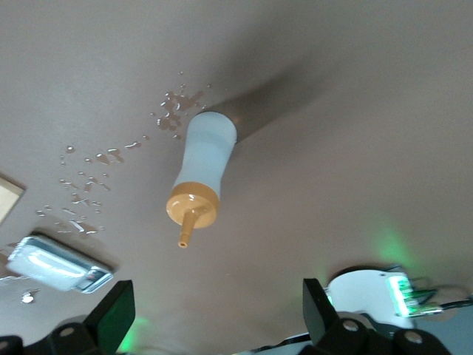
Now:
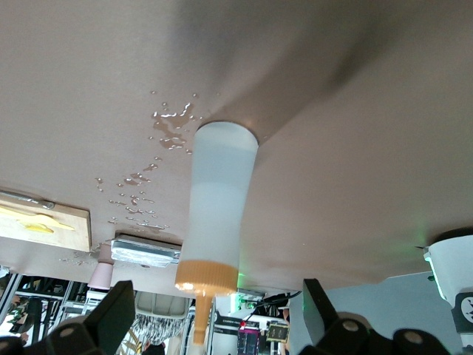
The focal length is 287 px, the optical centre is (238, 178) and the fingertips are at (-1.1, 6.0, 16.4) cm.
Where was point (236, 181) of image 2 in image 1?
[223, 152]
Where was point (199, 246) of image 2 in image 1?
[193, 176]
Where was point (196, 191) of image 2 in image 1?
[195, 146]
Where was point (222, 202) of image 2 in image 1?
[214, 156]
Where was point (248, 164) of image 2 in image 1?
[227, 151]
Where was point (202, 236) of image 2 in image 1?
[199, 170]
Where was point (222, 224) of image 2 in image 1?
[214, 168]
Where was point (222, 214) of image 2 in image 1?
[214, 163]
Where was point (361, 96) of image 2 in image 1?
[313, 118]
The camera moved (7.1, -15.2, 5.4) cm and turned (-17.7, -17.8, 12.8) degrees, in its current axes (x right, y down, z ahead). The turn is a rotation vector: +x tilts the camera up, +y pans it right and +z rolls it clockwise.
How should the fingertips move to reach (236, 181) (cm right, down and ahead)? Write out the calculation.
In image 1: (223, 152)
Lens distortion: small
With the camera's turn undone = (223, 152) rotated by (17.7, 17.8, -12.8) degrees = (299, 48)
Shift in y = 48 - 181 = -133 px
Pixels from centre = 48 - 178 = -130 px
Depth = (focal length × move down - pixels from centre × move ahead) / shift = (287 × (-15.2) - (-130) × 5.4) / (-133) = (-4362.4 - (-702)) / (-133) = -3660.4 / (-133) = 27.5 cm
Right of the camera = (x - centre x) × depth / focal length = (236 - 238) × 27.5 / 287 = -0.2 cm
Down from the camera = (y - centre y) × depth / focal length = (181 - 178) × 27.5 / 287 = 0.3 cm
From the fingertips = (right, down, depth) - fingertips = (-0.2, 0.3, 27.5) - (-1.1, 6.0, 16.4) = (0.9, -5.7, 11.1) cm
Between the fingers? no
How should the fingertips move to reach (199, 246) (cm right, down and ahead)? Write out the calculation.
In image 1: (193, 176)
Lens distortion: small
With the camera's turn undone = (193, 176) rotated by (17.7, 17.8, -12.8) degrees = (273, 85)
Shift in y = 85 - 246 = -161 px
Pixels from centre = 85 - 178 = -93 px
Depth = (focal length × move down - pixels from centre × move ahead) / shift = (287 × (-15.2) - (-93) × 5.4) / (-161) = (-4362.4 - (-502.2)) / (-161) = -3860.2 / (-161) = 24.0 cm
Right of the camera = (x - centre x) × depth / focal length = (199 - 238) × 24.0 / 287 = -3.3 cm
Down from the camera = (y - centre y) × depth / focal length = (246 - 178) × 24.0 / 287 = 5.7 cm
From the fingertips = (right, down, depth) - fingertips = (-3.3, 5.7, 24.0) - (-1.1, 6.0, 16.4) = (-2.2, -0.3, 7.6) cm
Between the fingers? no
